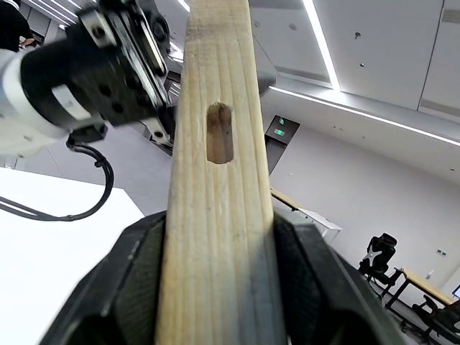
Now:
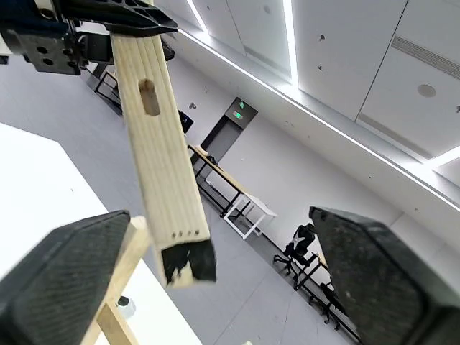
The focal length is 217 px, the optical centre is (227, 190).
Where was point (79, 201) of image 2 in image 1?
hidden
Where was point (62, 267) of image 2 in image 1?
on the gripper
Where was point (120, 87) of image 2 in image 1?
moved
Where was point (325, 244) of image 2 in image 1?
on the gripper
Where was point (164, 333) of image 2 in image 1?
out of view
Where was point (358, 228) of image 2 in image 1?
on the gripper
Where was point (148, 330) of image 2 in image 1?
out of view
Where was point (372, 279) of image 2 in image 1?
on the gripper
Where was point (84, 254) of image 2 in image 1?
on the gripper
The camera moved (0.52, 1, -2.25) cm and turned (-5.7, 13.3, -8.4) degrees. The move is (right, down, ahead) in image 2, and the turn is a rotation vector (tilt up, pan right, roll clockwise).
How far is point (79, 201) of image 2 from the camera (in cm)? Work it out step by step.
In image 1: hidden, so can't triangulate
Depth by eye ~ 55.3 cm
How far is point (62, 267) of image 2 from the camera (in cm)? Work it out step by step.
In image 1: it moves with the camera, so can't triangulate
Depth by eye ~ 5.5 cm
